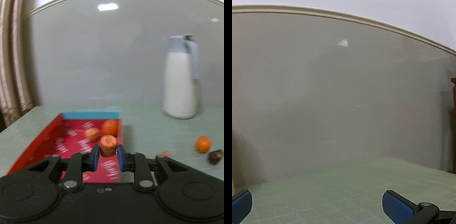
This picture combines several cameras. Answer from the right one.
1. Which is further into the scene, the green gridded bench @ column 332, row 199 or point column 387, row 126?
I think point column 387, row 126.
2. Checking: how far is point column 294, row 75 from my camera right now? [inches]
Depth: 22.9 in.
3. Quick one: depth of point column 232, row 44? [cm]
Close to 49.3 cm.
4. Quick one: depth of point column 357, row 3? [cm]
Around 74.4 cm.
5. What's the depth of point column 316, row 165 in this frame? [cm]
It's roughly 59.6 cm from the lens.
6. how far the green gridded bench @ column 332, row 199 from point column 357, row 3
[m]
Best guess: 0.738 m.
